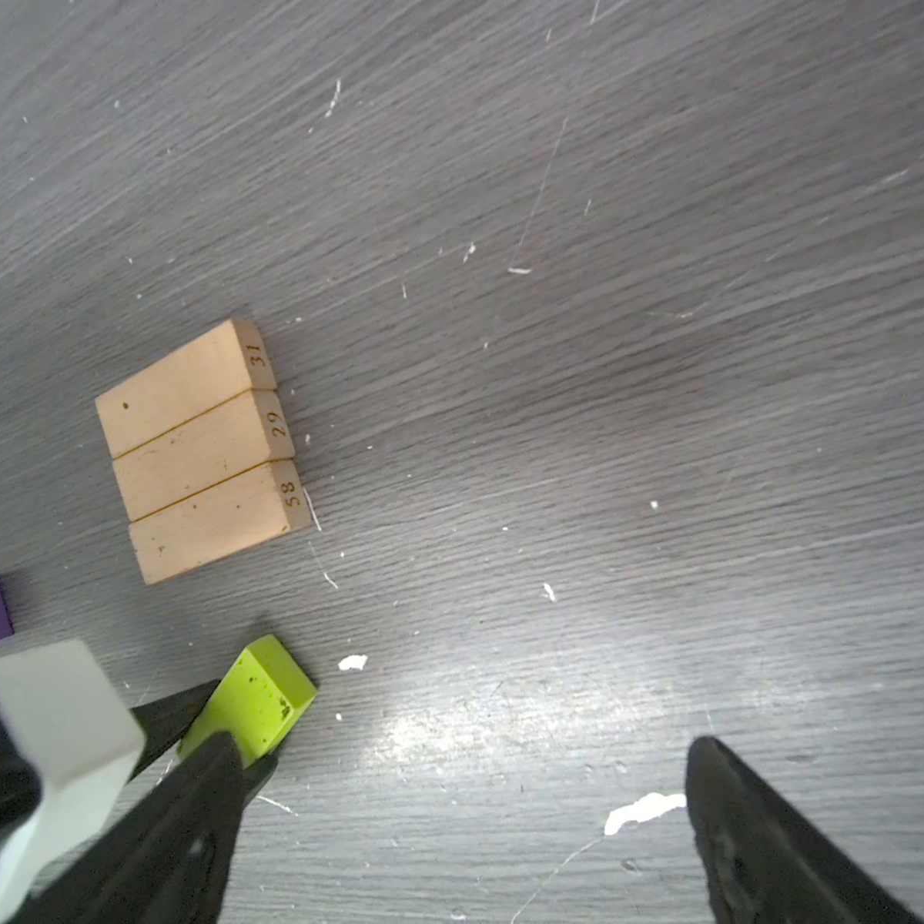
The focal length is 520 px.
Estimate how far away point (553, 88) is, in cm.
15.6
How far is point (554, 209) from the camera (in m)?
0.16
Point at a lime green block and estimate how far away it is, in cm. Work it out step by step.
Location: (256, 707)
Endpoints: (216, 688), (284, 737)
Apparent size = √((284 − 216)² + (737 − 688)²) = 84 px
Real size ≈ 3.1 cm
Depth = focal length × real size / apparent size = 520 × 3.1 / 84 = 19.2 cm
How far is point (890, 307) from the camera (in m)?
0.14
